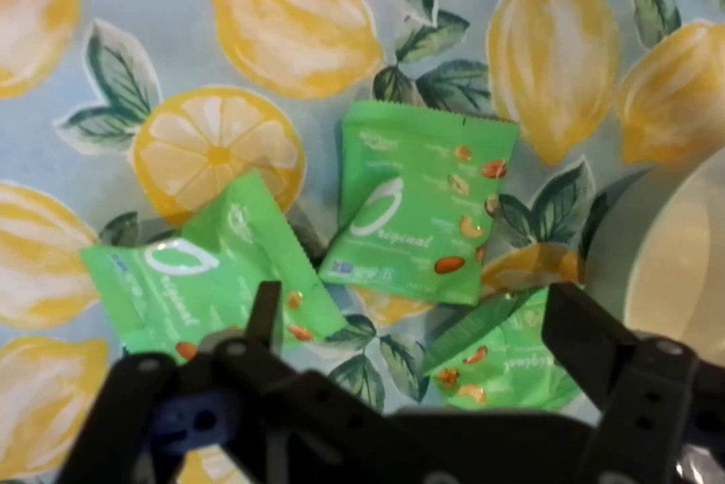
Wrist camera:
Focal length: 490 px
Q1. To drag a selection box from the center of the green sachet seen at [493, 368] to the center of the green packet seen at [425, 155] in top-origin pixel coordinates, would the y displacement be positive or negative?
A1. Negative

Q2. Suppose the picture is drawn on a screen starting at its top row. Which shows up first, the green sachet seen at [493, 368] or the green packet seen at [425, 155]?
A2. The green packet

